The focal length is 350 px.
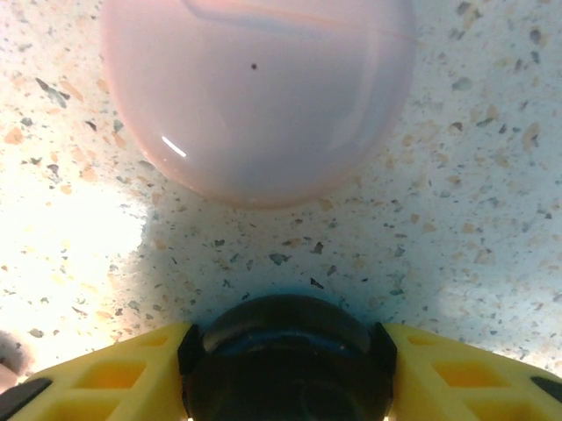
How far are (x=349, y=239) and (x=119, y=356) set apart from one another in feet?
0.18

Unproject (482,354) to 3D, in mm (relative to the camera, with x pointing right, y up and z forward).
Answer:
(41, -29, 70)

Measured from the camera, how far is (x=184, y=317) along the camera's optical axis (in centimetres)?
9.1

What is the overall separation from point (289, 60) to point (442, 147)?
0.04 meters

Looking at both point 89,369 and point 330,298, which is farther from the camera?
point 330,298

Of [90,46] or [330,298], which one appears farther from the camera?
[330,298]

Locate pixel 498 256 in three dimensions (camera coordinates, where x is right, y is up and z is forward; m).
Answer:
(0.053, -0.010, 0.084)

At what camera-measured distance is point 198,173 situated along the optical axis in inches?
2.37

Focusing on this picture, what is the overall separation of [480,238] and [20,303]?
0.387ft

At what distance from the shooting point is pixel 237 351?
0.235ft

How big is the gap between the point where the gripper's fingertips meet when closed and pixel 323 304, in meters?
0.02

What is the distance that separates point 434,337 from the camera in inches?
3.09

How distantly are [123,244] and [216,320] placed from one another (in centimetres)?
2.9

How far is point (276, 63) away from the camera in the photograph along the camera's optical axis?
0.165 feet

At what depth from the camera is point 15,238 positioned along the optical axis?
0.08m

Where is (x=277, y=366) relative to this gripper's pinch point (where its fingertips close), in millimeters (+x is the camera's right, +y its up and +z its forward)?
(-2, 3, -23)

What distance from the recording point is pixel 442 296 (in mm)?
88

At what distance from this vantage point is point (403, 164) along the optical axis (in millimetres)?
75

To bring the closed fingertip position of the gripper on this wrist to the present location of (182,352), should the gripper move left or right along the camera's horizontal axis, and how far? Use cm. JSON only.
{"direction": "left", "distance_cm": 2.4}

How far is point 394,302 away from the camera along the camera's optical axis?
0.09m

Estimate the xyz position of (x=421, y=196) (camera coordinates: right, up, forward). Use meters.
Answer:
(0.032, 0.004, 0.078)
